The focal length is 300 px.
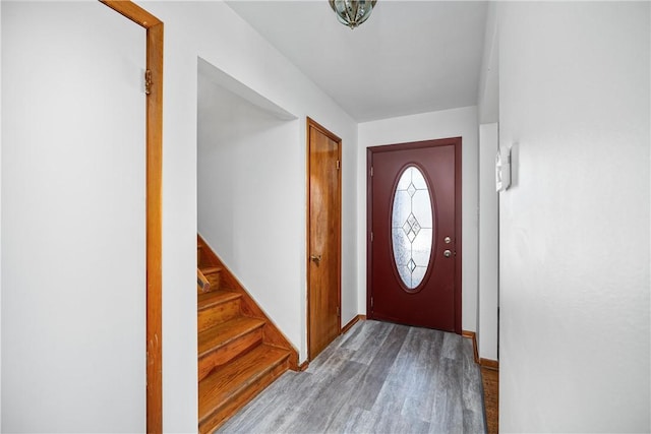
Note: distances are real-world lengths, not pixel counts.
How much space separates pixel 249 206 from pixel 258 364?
51.3 inches

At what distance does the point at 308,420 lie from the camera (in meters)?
1.90

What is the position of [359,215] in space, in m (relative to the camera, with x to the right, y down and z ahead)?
(0.42, -0.01, 3.77)

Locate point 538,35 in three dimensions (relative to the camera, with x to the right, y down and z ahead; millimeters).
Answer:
(474, -405, 678)

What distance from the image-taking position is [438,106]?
3209 millimetres

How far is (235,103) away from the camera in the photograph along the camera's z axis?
2.80m

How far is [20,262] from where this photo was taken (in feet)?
3.14

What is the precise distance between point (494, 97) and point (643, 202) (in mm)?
2073

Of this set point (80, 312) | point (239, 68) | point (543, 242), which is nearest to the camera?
point (543, 242)

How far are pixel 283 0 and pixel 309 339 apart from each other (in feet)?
8.07

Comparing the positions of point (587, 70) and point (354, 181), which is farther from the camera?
point (354, 181)

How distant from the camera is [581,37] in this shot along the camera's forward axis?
455 mm

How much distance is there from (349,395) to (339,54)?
2461 mm

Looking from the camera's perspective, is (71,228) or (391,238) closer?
(71,228)

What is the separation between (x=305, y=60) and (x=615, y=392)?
247 centimetres

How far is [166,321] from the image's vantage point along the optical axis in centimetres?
138

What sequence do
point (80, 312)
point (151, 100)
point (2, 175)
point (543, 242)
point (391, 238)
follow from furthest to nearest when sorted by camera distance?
point (391, 238) → point (151, 100) → point (80, 312) → point (2, 175) → point (543, 242)

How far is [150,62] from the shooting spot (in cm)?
131

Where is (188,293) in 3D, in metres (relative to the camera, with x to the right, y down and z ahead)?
(-0.67, 0.38, 1.50)

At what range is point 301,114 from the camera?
2506mm

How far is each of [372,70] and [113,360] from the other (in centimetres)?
248

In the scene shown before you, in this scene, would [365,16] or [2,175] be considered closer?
[2,175]

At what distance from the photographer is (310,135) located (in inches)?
105
